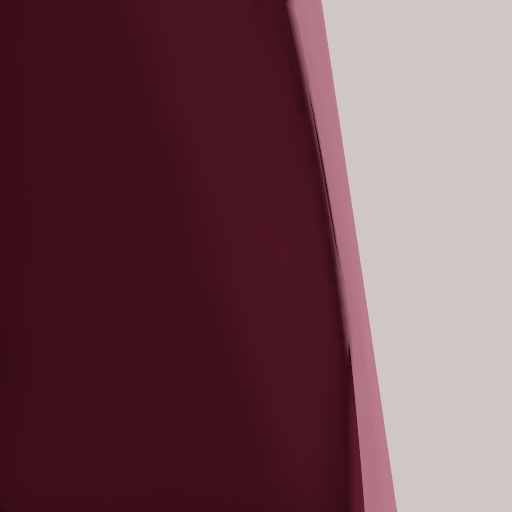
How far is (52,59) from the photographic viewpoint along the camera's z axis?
88 millimetres

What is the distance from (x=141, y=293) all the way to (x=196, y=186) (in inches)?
3.47

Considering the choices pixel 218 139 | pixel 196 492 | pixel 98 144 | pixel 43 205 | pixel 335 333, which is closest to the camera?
pixel 43 205

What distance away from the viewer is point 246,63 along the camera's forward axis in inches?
11.31

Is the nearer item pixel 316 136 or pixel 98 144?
pixel 98 144

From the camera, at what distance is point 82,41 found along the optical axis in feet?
0.325

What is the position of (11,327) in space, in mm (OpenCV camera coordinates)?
(-78, 23, 68)

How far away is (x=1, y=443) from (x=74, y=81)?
0.445ft

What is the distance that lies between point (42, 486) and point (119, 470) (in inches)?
1.10

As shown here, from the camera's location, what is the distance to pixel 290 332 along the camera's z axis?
30.1 centimetres

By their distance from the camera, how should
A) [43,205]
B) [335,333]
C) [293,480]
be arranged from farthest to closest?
[335,333] → [293,480] → [43,205]

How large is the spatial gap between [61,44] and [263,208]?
0.675 ft

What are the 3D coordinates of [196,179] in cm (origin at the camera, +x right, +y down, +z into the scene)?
(-4.5, -5.7, 16.0)

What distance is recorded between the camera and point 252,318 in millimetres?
209

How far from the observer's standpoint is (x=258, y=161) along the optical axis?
0.914 feet

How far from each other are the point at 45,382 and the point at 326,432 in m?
0.491

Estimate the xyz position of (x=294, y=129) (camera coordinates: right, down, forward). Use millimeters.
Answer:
(94, -309, 522)

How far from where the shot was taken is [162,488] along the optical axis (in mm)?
105

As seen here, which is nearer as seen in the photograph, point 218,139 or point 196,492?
point 196,492

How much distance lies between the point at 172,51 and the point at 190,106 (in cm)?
3.6

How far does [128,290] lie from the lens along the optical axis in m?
0.103

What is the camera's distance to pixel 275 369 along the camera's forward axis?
24.0 centimetres

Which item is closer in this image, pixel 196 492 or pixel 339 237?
pixel 339 237
